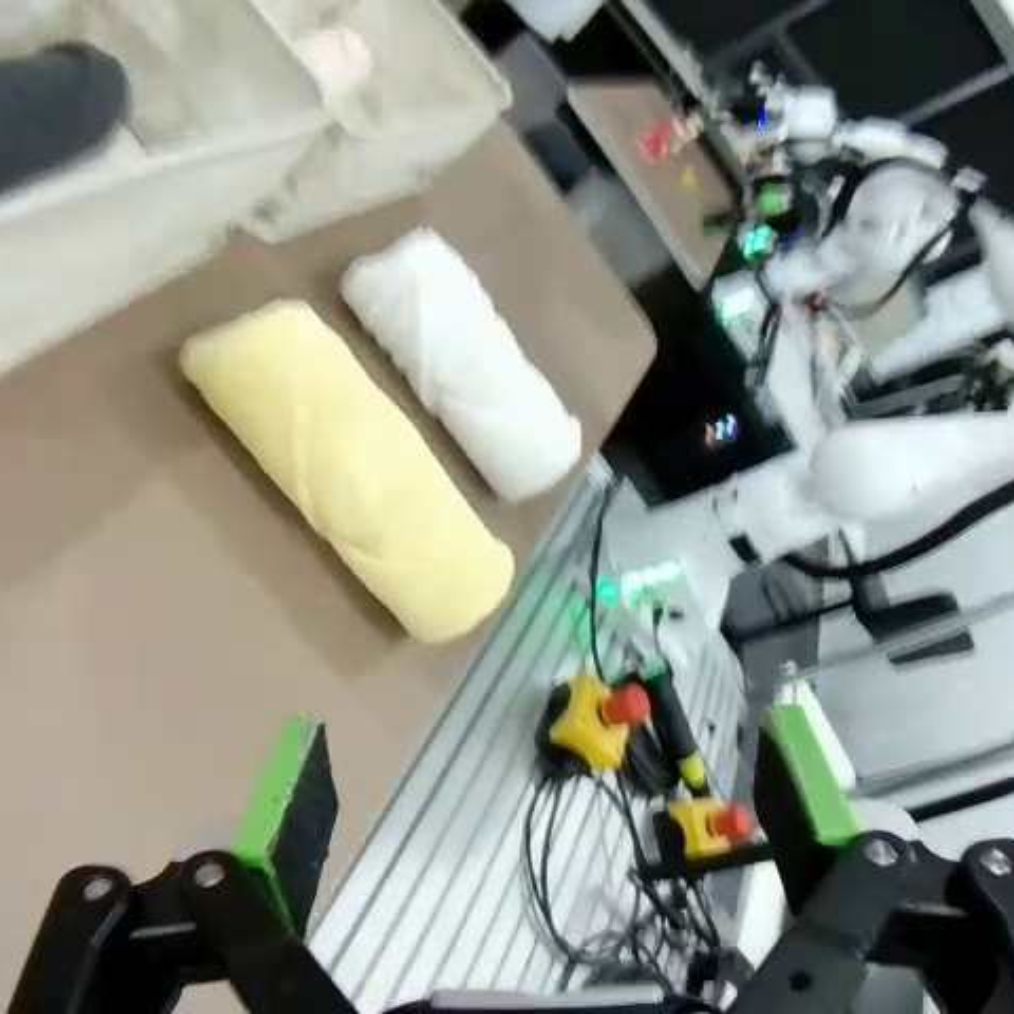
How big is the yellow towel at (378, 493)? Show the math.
Actual size ≈ 21.4 cm
Opposite edges: (233, 322), (482, 615)
Size in the image = √((482 - 233)² + (615 - 322)²) = 385 px
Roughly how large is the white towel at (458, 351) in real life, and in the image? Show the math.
Actual size ≈ 20.6 cm
Opposite edges: (384, 252), (555, 481)
Size in the image = √((555 - 384)² + (481 - 252)²) = 286 px
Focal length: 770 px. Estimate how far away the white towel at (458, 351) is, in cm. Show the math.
Depth = focal length × actual size / size in the image = 770 × 20.6 / 286 = 55.5 cm
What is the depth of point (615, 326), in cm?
92.2
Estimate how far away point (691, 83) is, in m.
3.462
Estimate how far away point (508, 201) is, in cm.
83.1
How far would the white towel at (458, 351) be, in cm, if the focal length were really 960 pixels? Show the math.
Depth = focal length × actual size / size in the image = 960 × 20.6 / 286 = 69.1 cm
